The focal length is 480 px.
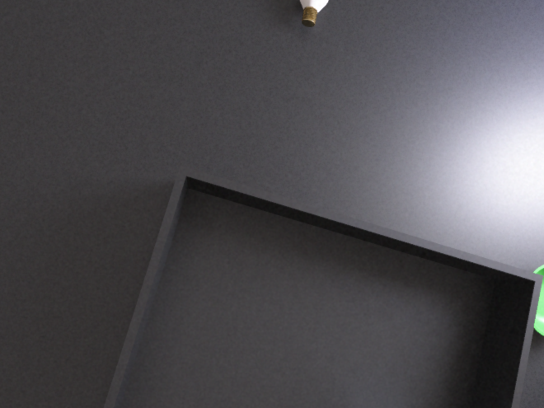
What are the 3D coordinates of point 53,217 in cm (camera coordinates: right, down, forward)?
(-23.2, 1.4, 51.9)

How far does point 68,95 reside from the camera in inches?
21.20

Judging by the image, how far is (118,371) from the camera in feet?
1.432

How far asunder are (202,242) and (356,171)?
0.200 meters

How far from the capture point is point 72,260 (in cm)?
51.6

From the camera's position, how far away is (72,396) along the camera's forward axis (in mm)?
497

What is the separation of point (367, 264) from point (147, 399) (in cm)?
28.1

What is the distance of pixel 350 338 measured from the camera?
0.542 metres

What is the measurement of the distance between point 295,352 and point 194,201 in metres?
0.202

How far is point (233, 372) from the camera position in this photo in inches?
20.45

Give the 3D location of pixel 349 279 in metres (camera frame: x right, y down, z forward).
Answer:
(0.089, 0.088, 0.551)

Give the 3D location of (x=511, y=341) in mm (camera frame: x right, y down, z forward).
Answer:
(262, 150, 515)

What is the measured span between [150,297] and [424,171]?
13.85 inches

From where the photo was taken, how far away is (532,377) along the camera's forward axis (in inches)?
22.44

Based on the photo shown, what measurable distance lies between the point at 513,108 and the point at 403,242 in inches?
10.48

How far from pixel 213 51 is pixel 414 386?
453 millimetres

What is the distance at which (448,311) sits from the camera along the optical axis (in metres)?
0.563

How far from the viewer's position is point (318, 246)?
55.2 cm
